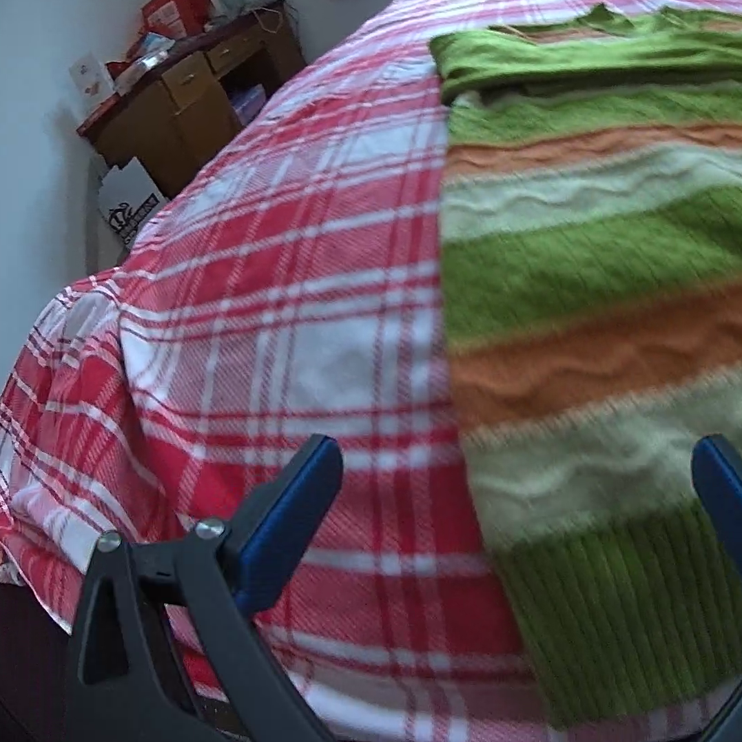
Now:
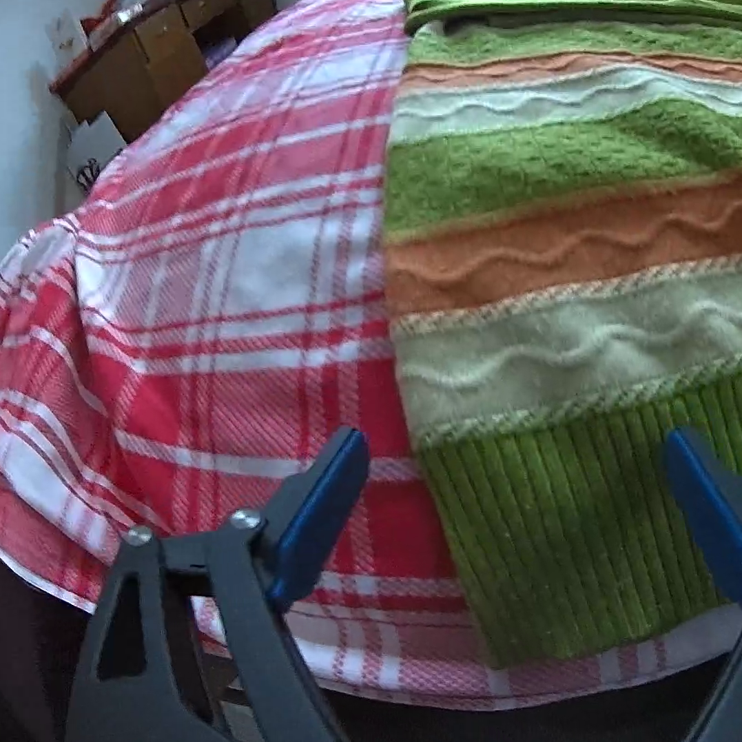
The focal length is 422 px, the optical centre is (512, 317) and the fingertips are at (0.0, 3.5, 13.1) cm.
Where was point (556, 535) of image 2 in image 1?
[617, 617]
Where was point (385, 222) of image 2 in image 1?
[446, 327]
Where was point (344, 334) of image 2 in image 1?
[412, 439]
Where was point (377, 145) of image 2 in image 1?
[428, 237]
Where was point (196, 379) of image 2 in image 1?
[261, 472]
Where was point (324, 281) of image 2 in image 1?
[388, 385]
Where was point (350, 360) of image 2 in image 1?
[420, 465]
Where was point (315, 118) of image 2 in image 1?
[361, 202]
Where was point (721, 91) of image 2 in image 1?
out of view
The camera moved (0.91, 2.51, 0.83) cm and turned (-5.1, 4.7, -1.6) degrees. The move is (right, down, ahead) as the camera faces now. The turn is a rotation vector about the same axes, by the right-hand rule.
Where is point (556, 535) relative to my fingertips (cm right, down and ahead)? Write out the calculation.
Same point in image 1: (617, 617)
Lens distortion: too large to triangulate
Estimated depth: about 10.7 cm
Right of the camera: about 1.3 cm
Down from the camera: about 6.1 cm
Offset = (right, down, depth) - fingertips = (1.3, 6.1, 10.7) - (0.0, 3.5, 13.1) = (1.3, 2.6, -2.4) cm
Between the fingers? no
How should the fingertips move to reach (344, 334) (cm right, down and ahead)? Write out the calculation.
Same point in image 1: (412, 439)
Lens distortion: too large to triangulate
Estimated depth: about 14.1 cm
Right of the camera: about -5.9 cm
Down from the camera: about 0.6 cm
Offset = (right, down, depth) - fingertips = (-5.9, 0.6, 14.1) - (0.0, 3.5, 13.1) = (-5.9, -2.9, 1.0) cm
Between the fingers? no
